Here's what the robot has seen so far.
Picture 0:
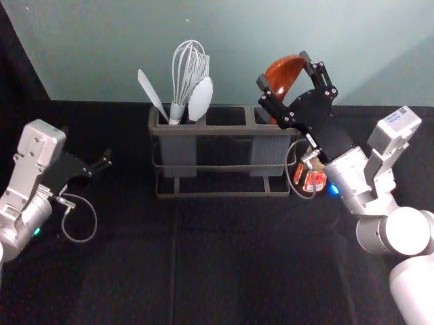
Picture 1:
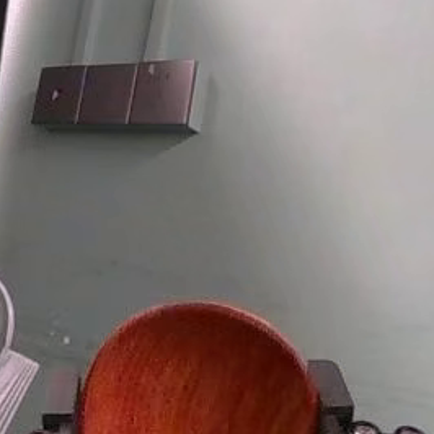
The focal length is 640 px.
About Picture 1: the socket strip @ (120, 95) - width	9.2 cm
